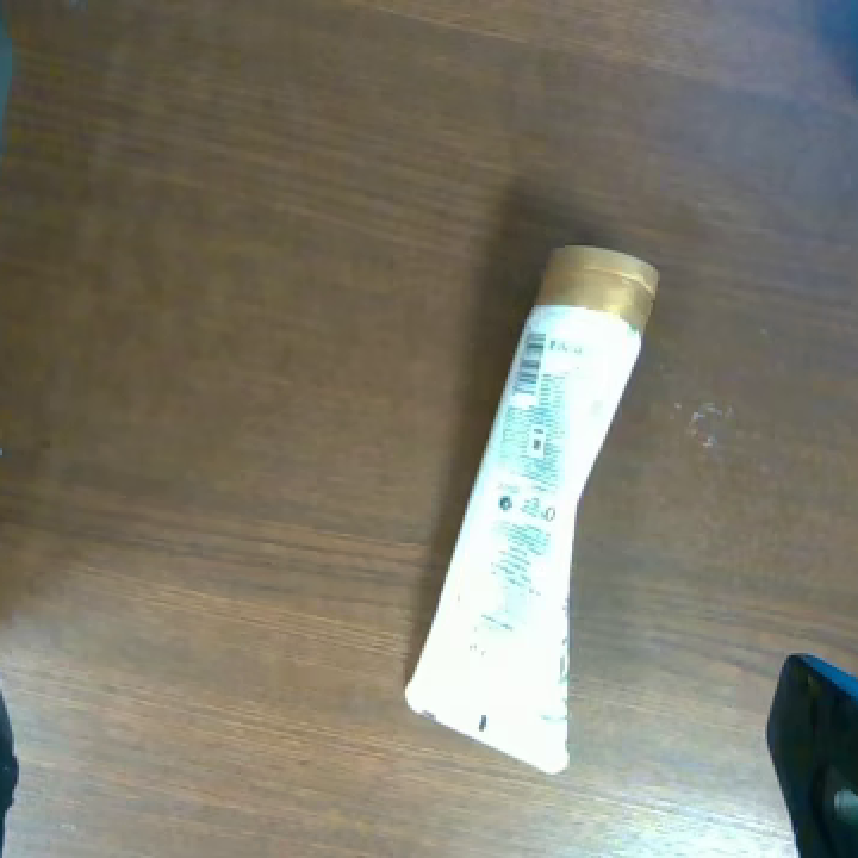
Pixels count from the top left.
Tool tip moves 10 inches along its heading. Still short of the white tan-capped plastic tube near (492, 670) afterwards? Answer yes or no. No
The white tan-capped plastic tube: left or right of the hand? Right
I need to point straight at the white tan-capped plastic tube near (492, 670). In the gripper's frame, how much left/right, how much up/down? 1.6 inches right, 6.3 inches down
